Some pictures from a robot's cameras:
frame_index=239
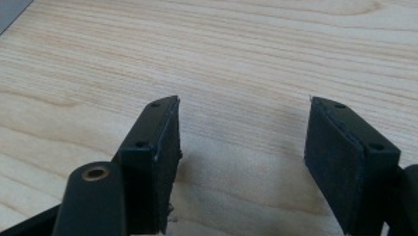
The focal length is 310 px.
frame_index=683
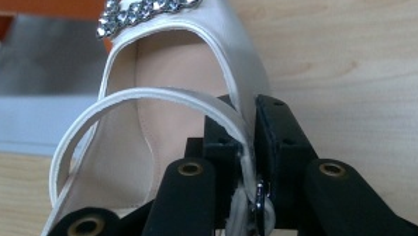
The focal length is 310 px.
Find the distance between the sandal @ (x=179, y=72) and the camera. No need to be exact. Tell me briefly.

Roughly 0.16 metres from the viewpoint.

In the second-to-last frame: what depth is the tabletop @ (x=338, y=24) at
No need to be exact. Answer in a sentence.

I'd say 0.14 metres.

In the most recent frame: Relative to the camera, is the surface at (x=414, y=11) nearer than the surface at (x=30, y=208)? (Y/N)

Y

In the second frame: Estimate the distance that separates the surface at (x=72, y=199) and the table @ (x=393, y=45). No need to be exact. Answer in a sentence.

It comes to 0.23 metres.

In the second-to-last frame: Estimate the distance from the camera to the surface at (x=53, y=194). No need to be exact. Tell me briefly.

Around 0.11 metres.

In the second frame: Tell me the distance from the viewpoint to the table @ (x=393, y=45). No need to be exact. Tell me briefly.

0.22 metres from the camera.

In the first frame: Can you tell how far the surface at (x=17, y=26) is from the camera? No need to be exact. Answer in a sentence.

It's roughly 0.15 metres from the lens.

